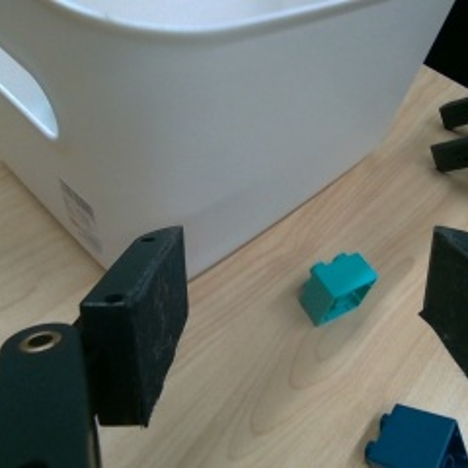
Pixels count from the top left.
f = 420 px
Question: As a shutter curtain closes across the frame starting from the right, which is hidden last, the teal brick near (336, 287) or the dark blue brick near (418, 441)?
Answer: the teal brick

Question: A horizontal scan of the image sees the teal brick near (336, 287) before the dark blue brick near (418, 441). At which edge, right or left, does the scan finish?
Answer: right

